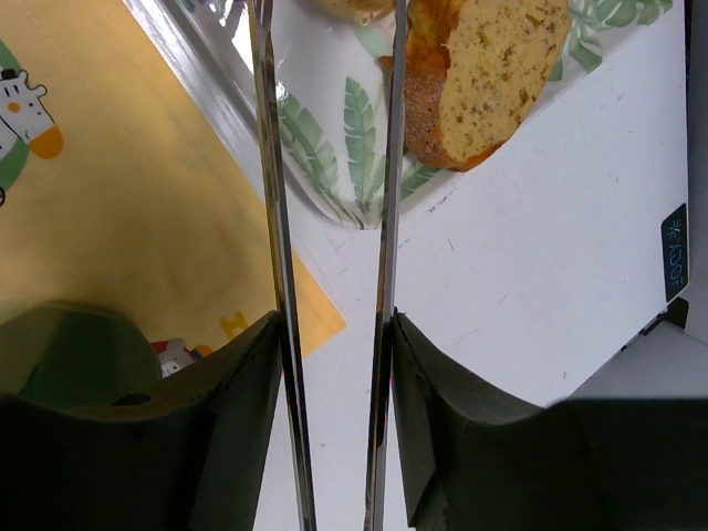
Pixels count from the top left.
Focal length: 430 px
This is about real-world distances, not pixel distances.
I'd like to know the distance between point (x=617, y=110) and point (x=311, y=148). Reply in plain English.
The real-world distance between point (x=617, y=110) and point (x=311, y=148) is approximately 23.6 centimetres.
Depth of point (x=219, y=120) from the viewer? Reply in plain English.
Point (x=219, y=120) appears at a camera distance of 19.8 centimetres.
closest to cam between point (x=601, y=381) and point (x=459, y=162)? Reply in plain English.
In this photo, of point (x=601, y=381) and point (x=459, y=162), the one closer to the camera is point (x=459, y=162).
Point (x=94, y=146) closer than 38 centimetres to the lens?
yes
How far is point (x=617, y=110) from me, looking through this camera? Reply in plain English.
The depth of point (x=617, y=110) is 30.8 centimetres.
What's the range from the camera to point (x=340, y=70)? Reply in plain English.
By my estimate, point (x=340, y=70) is 20.9 centimetres from the camera.
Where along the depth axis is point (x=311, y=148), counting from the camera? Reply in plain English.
The distance between the lens and point (x=311, y=148) is 21.8 centimetres.
